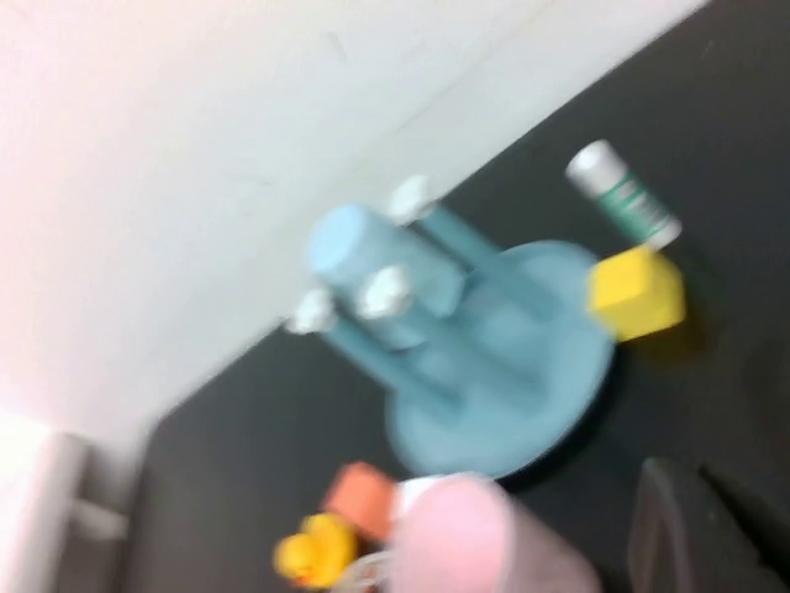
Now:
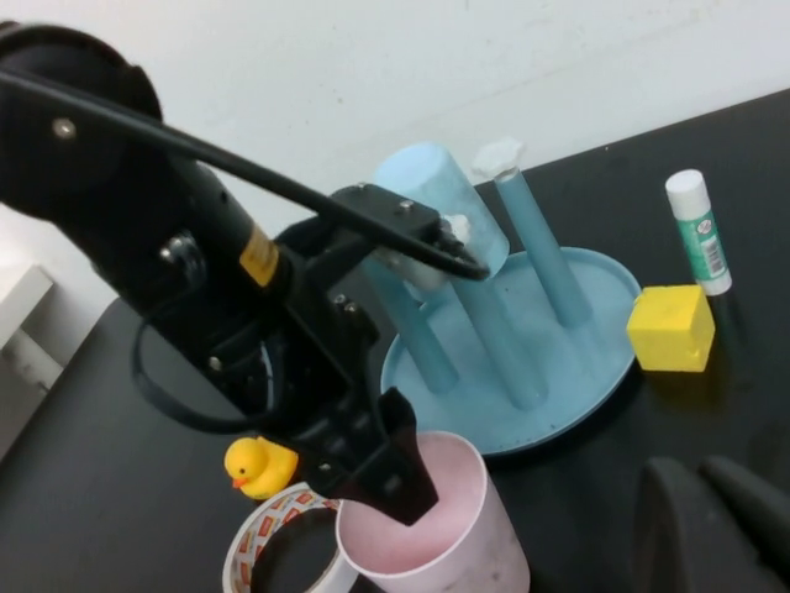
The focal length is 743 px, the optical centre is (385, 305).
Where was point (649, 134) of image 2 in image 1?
[558, 106]
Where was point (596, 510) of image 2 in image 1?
[629, 491]
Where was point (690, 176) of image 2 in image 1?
[594, 148]
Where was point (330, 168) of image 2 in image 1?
[286, 248]
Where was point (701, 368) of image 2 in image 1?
[680, 319]
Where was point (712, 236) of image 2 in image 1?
[641, 194]
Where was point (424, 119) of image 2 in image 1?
[350, 173]
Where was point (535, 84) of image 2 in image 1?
[436, 104]
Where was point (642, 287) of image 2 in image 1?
[599, 257]
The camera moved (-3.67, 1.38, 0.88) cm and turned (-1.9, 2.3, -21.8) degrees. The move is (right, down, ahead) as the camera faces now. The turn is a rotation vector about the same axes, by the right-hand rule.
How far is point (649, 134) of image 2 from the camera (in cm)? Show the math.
In image 1: (558, 106)
Lens distortion: small
Corrected for the turn = (558, 106) rotated by (1.9, -2.3, 21.8) degrees = (594, 155)
Disparity in x = 594 - 649 = -55 px
Pixels from centre = 594 - 385 = 209 px
Depth = (focal length * move right - pixels from centre * move ahead) / disparity = (743 * (-3.67) - 209 * 0.88) / (-55) = (-2726.81 - 183.92) / (-55) = -2910.73 / (-55) = 52.9 cm
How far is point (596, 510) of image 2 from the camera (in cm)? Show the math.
In image 1: (629, 491)
Lens distortion: small
Corrected for the turn = (629, 491) rotated by (1.9, -2.3, 21.8) degrees = (515, 534)
Disparity in x = 515 - 596 = -81 px
Pixels from centre = 515 - 385 = 130 px
Depth = (focal length * move right - pixels from centre * move ahead) / disparity = (743 * (-3.67) - 130 * 0.88) / (-81) = (-2726.81 - 114.4) / (-81) = -2841.21 / (-81) = 35.1 cm
